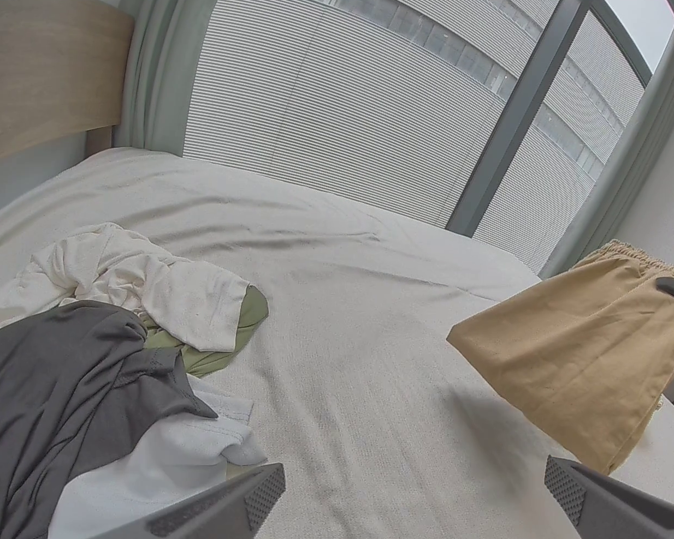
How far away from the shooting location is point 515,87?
1.155 m

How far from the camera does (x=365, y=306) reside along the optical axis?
0.465 meters

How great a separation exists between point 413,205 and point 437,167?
0.228 meters

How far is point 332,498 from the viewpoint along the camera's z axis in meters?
0.189

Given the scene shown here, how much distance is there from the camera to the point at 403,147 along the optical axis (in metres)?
1.251

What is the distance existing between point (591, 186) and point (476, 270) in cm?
133.5

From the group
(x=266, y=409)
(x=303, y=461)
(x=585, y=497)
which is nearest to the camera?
(x=585, y=497)

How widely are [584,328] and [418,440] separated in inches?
8.19

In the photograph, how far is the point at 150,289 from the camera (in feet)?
0.998

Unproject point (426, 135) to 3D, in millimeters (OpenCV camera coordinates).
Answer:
(386, -638, 1239)

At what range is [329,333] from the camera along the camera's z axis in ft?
1.253

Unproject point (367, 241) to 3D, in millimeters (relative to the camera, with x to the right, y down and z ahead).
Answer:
(78, -74, 749)

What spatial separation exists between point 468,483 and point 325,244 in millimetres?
528

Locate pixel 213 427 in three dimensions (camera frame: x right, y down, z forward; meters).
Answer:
(-0.100, 0.115, 0.193)

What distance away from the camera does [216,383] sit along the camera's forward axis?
27.0 centimetres

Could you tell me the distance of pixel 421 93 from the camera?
1.145 metres

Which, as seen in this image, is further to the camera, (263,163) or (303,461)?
(263,163)

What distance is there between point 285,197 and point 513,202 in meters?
1.192

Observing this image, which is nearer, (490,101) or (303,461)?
(303,461)

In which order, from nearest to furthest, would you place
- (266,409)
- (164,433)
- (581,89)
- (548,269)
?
(164,433) < (266,409) < (581,89) < (548,269)

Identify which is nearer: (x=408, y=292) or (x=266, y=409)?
(x=266, y=409)

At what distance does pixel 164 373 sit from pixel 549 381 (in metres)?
0.340

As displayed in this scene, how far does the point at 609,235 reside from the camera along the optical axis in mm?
1346
